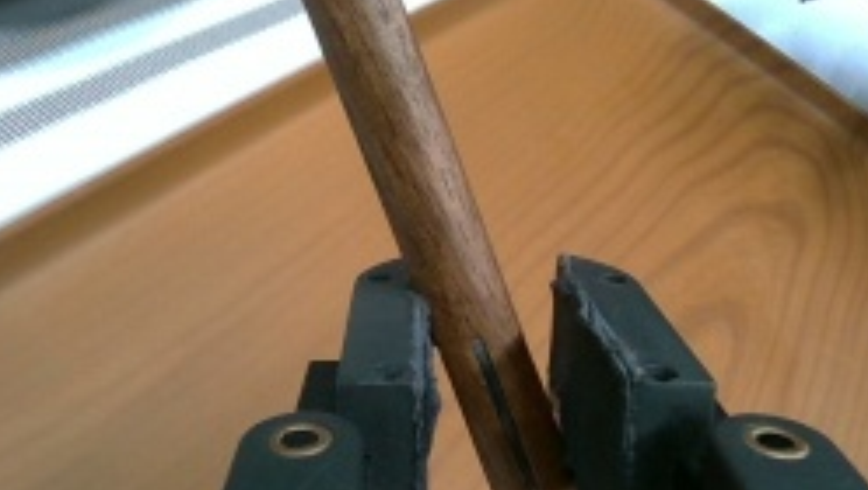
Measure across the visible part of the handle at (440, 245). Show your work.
Physical size ≈ 1.0 cm
Edges: (407, 258), (485, 228)
Size in the image = sqrt((485 - 407)^2 + (258 - 228)^2) = 84 px
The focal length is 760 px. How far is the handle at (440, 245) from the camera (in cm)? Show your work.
Depth = focal length * physical size / size in the image = 760 * 1.0 / 84 = 9.0 cm
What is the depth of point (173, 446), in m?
0.152
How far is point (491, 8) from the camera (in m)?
0.299
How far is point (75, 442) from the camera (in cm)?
14.6
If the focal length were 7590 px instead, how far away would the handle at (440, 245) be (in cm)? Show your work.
Depth = focal length * physical size / size in the image = 7590 * 1.0 / 84 = 90.4 cm
